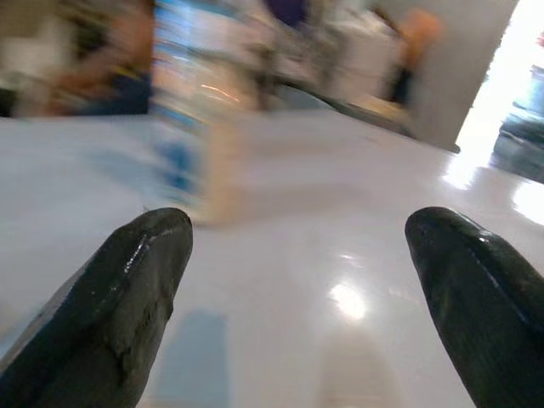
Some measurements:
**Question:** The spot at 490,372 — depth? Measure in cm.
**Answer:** The spot at 490,372 sits about 6.6 cm away.

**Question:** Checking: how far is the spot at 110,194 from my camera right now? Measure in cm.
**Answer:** Around 28.8 cm.

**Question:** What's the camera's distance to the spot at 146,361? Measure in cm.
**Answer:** Maybe 7.3 cm.

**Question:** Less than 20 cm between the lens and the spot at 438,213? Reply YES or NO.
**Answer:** YES

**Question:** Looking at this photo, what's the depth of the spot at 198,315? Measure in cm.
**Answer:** Looks like 18.5 cm.

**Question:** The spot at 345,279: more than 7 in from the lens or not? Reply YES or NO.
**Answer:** YES

